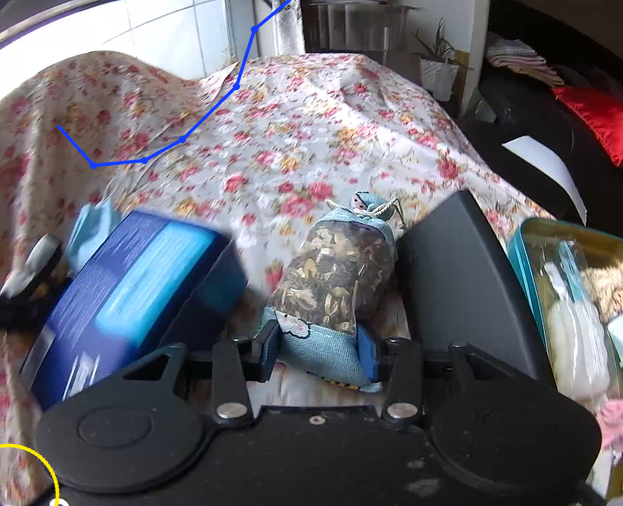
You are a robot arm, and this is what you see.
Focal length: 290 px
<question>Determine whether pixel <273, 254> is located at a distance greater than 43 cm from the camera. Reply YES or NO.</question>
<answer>NO</answer>
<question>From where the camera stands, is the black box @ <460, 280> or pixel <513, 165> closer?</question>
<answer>black box @ <460, 280></answer>
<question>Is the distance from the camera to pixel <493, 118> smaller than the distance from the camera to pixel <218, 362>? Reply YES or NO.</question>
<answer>NO</answer>
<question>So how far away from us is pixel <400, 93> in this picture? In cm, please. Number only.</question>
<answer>43.7</answer>
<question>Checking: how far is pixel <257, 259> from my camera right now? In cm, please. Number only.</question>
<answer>21.3</answer>
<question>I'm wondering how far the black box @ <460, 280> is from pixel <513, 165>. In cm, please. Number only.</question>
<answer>49.0</answer>
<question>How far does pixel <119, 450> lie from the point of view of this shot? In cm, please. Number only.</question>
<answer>3.5</answer>
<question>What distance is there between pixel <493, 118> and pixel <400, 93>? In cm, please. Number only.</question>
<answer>43.8</answer>
